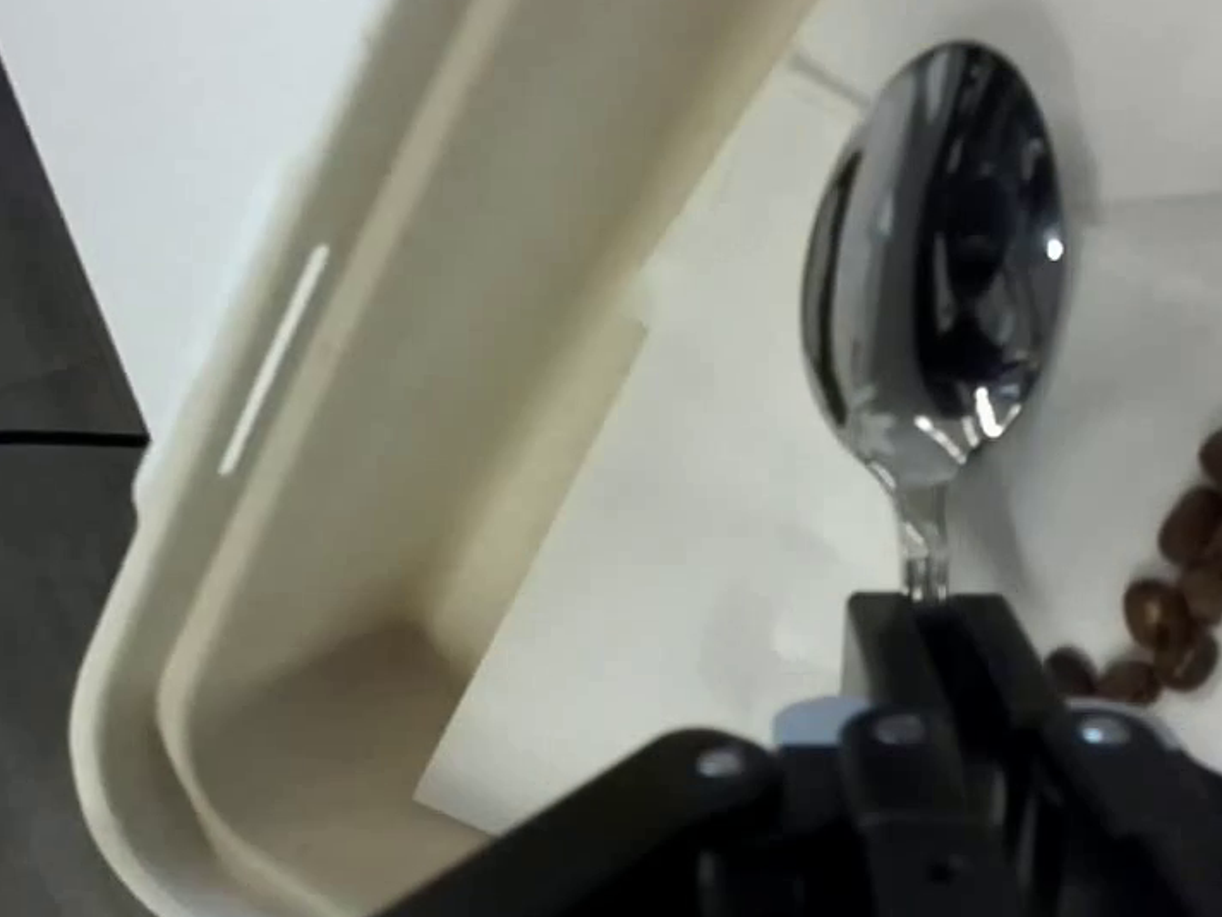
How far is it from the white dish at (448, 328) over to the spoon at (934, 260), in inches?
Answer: approx 2.7 in
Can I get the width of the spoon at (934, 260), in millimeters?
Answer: Close to 34 mm.
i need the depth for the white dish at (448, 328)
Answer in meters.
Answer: Roughly 0.177 m from the viewpoint.
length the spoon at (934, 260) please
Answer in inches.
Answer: My estimate is 2.3 in.
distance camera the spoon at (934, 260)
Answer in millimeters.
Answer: The depth is 159 mm.
